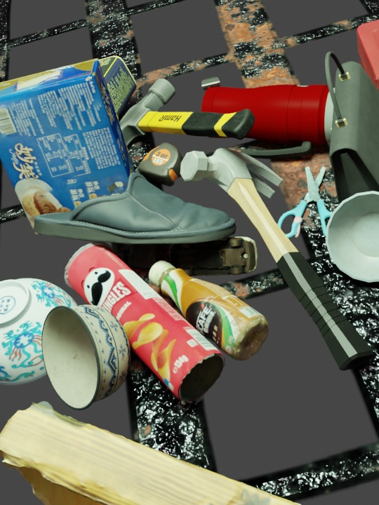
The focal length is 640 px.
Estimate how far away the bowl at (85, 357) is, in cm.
72.1
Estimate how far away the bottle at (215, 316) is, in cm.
75.9
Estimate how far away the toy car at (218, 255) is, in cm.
81.5
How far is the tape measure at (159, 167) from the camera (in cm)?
94.9
